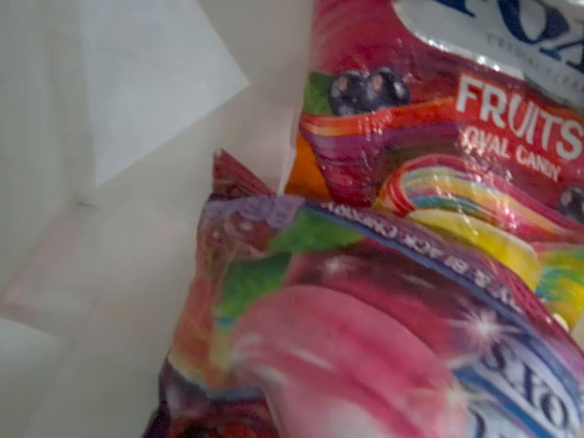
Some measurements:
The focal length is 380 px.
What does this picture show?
It shows two colourful, shiny candy packets, partly cut off by the frame, against a pale whitish background.
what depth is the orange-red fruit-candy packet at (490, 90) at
approximately 87 mm
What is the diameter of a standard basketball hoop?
18 inches (about 46 cm)
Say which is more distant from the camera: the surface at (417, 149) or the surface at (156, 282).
the surface at (156, 282)
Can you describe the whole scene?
Two glossy candy packets fill the right and lower parts of the view, the lower one overlapping the upper one. The upper packet is mostly red with dark berries and a rainbow-like ribbon, while the lower one has a big pink shape and purple bands. Pale, whitish surfaces with faint creases or edges fill the left side.
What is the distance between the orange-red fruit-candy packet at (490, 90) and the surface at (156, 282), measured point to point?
approximately 123 mm
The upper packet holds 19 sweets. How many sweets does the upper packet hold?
The upper packet holds 19 sweets.
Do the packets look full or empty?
They look full, with their printed fronts bulging out.
